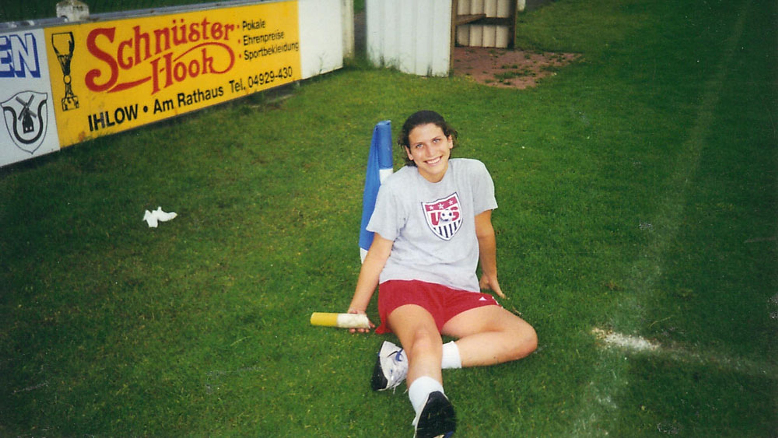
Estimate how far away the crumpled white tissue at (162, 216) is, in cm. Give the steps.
Edge pixels: (148, 226), (176, 212)
Physical size across the view ≈ 28.2 cm
Size in the image = √((176 − 148)² + (226 − 212)²) = 31 px
Focal length ≈ 660 px
Distance = focal length × physical size / size in the image = 660 × 28.2 / 31 = 600.4 cm
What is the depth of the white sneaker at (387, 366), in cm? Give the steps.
Edge pixels: (393, 343), (381, 391)
Physical size across the view ≈ 27.7 cm
Size in the image = √((393 − 381)² + (391 − 343)²) = 49 px
Distance = focal length × physical size / size in the image = 660 × 27.7 / 49 = 373.1 cm
